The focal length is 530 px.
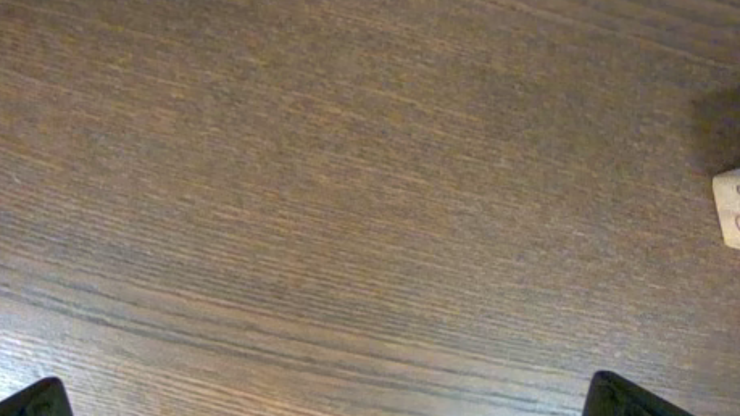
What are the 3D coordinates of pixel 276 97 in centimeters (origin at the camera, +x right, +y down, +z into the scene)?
(-3.7, -4.4, 20.7)

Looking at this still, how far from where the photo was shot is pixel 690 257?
22.2 cm

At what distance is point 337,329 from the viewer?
213 mm

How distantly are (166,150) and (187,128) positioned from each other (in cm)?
1.2

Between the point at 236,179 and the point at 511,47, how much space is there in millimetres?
122

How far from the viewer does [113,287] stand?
0.206 metres

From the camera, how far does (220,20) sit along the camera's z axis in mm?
204

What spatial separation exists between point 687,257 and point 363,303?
13.4cm

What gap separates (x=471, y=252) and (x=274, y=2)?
12.7cm

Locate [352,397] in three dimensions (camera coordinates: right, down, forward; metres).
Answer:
(-0.008, 0.078, 0.215)

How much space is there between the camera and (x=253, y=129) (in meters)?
0.207

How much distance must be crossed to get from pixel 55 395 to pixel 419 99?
0.540 feet

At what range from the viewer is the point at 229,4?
0.204 meters

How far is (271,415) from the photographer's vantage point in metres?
0.213

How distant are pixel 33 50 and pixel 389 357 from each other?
0.622 feet

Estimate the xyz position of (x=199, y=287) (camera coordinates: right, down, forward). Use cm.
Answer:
(-7.0, 3.3, 20.9)

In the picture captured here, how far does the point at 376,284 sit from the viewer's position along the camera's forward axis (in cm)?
21.3

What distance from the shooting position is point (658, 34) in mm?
217
